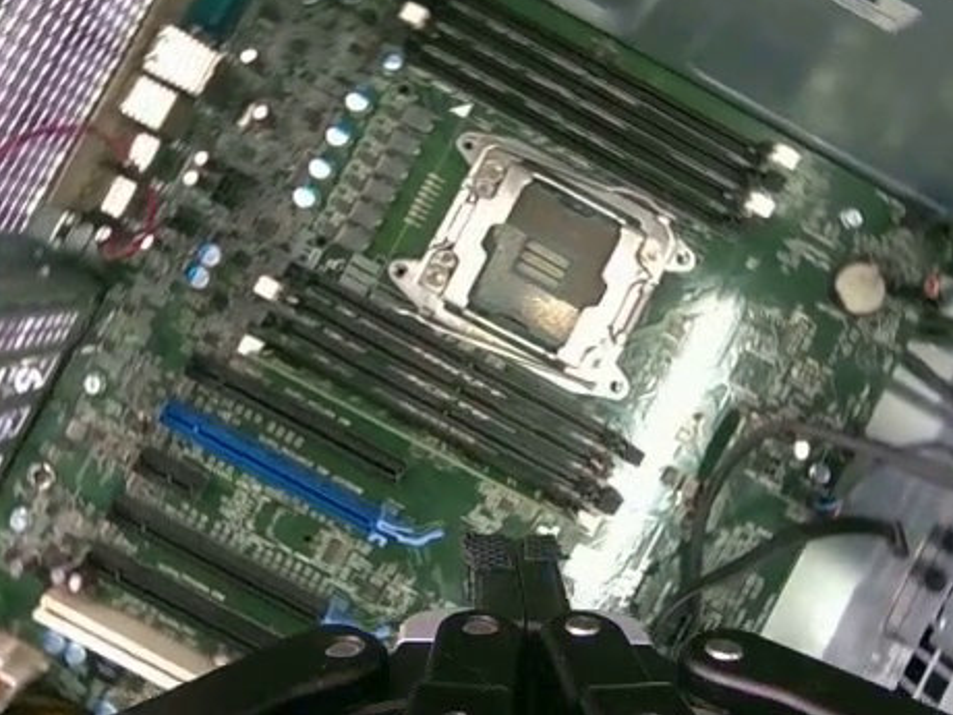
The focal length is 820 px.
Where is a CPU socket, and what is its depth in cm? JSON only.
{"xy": [541, 270], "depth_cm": 31.5}
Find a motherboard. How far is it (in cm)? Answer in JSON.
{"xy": [477, 272], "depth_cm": 30.9}
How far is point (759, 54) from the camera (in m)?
0.276
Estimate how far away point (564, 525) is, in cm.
31.5
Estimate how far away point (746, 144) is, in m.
0.317
